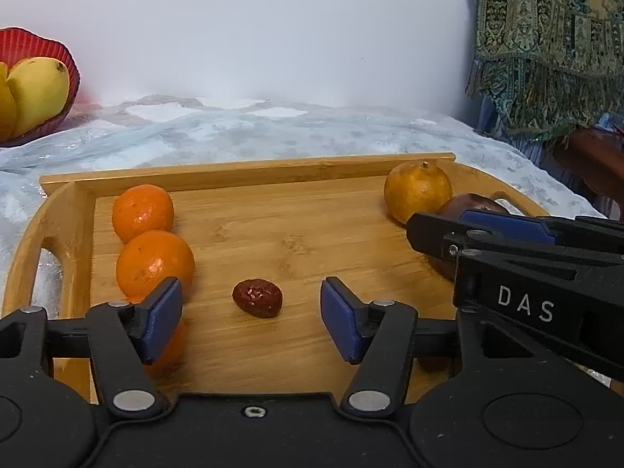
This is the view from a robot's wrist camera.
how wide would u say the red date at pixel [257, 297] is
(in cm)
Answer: About 3 cm.
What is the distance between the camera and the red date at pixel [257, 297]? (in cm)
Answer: About 20 cm.
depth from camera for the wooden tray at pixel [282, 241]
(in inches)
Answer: About 10 in.
